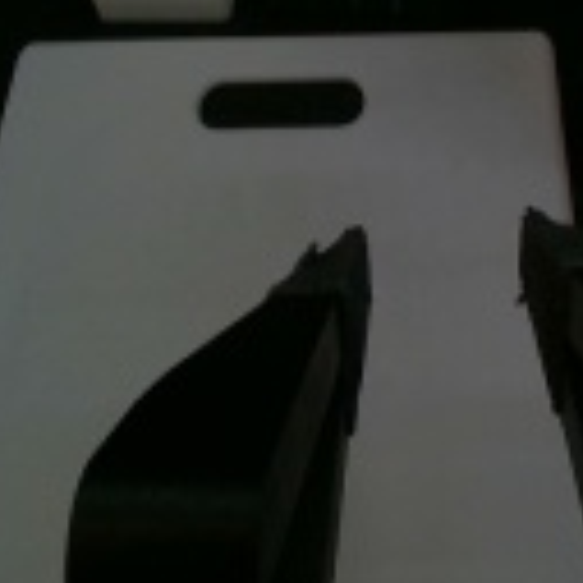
Question: If you measured straight from the spot at x=6, y=507 to the spot at x=420, y=140 with a ruler, what would you get? Answer in millimetres.
Answer: Approximately 195 mm.

Question: Could you estimate how far the spot at x=314, y=374 is from the camera? Answer in millimetres.
Answer: Approximately 97 mm.

Question: What depth would a depth sensor at the camera report for the white cutting board at pixel x=135, y=277? Answer in millimetres.
Answer: Approximately 315 mm.

Question: Work out which of the spot at x=6, y=507 and the spot at x=190, y=29 is closer to the camera.
Answer: The spot at x=6, y=507.

Question: Say the depth of the spot at x=277, y=484. Answer in millimetres.
Answer: Approximately 80 mm.

Question: What is the distance between the camera and the spot at x=397, y=75? Answer in millimetres.
Answer: Approximately 333 mm.

Question: Is the spot at x=6, y=369 less than 200 mm away from where the picture was taken?
Answer: No.

Question: Camera distance of the spot at x=420, y=140? Answer in millimetres.
Answer: Approximately 317 mm.

